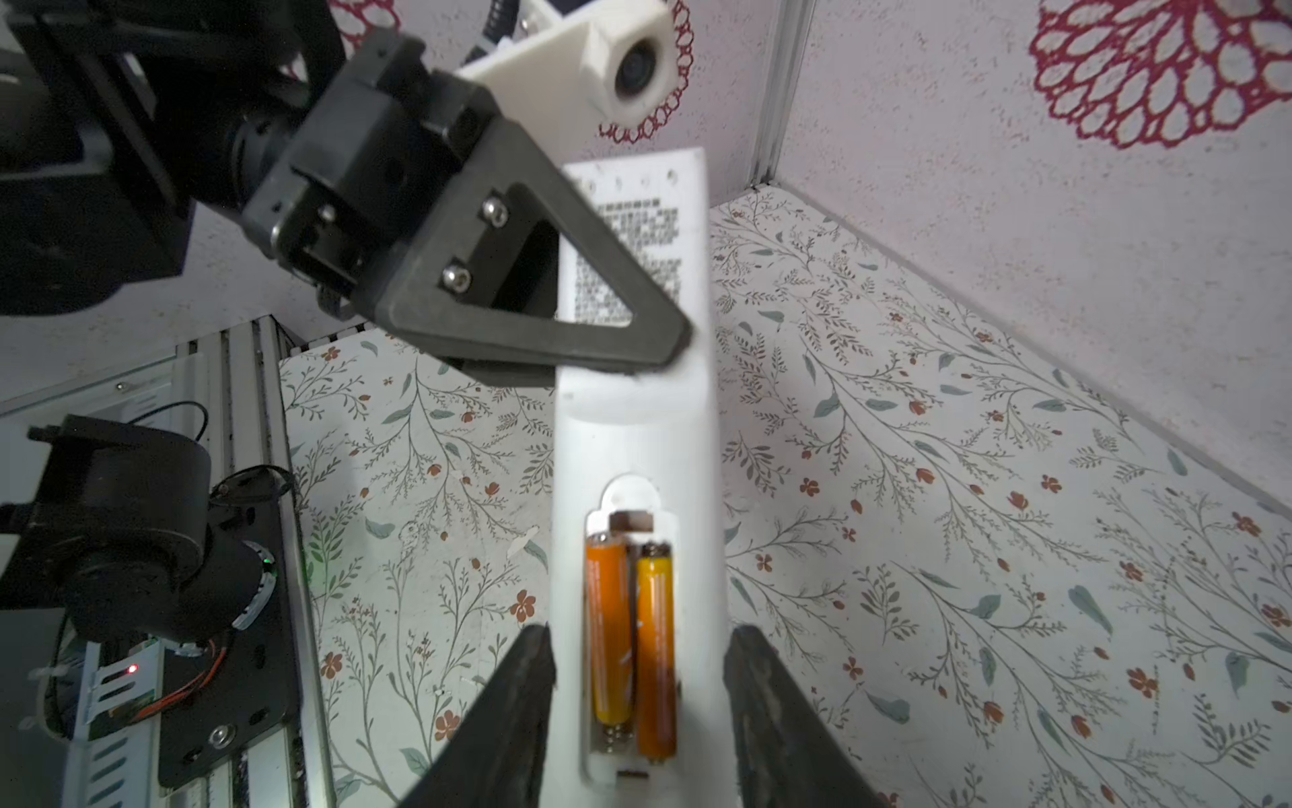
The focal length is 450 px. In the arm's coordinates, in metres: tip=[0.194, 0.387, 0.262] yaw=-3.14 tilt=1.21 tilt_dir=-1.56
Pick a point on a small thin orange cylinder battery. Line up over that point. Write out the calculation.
Small thin orange cylinder battery: pixel (657, 677)
Where the gripper would land: (638, 678)
Error right in the picture ≈ 0.004 m
Error up in the picture ≈ 0.000 m
Picture right, in the arm's axes = (cos(yaw), sin(yaw)) = (cos(-3.14), sin(-3.14)) = (-1.000, -0.002)
Picture up, in the arm's axes = (-sin(yaw), cos(yaw)) = (0.002, -1.000)
Move = error right × picture right + error up × picture up = 0.004 × (-1.000, -0.002) + 0.000 × (0.002, -1.000) = (-0.004, 0.000) m
New position = tip + move = (0.194, 0.387) + (-0.004, 0.000) = (0.190, 0.387) m
Distance to move = √((-0.004)² + 0.000²) = 0.004 m
Lined up already (within 0.02 m)? 0.004 < 0.02, so yes
